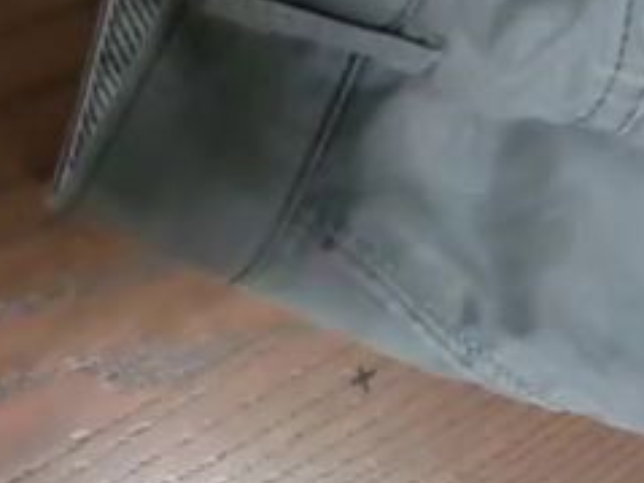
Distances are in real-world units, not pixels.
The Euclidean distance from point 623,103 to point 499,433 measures eight centimetres.
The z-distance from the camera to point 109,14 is seventeen centimetres.
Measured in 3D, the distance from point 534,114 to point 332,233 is five centimetres.
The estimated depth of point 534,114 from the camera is eighteen centimetres.
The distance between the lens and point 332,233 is eighteen centimetres.
